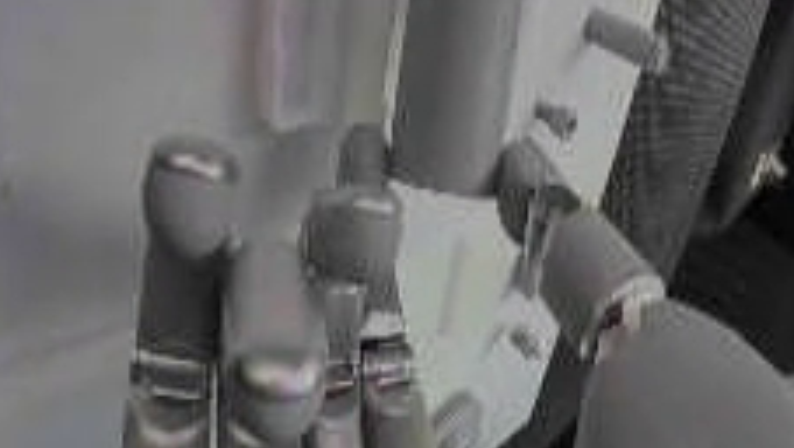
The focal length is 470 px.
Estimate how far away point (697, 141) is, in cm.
52.3
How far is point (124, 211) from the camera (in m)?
0.11
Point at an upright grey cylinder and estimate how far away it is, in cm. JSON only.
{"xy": [452, 47], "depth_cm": 11.7}
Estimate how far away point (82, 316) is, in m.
0.11
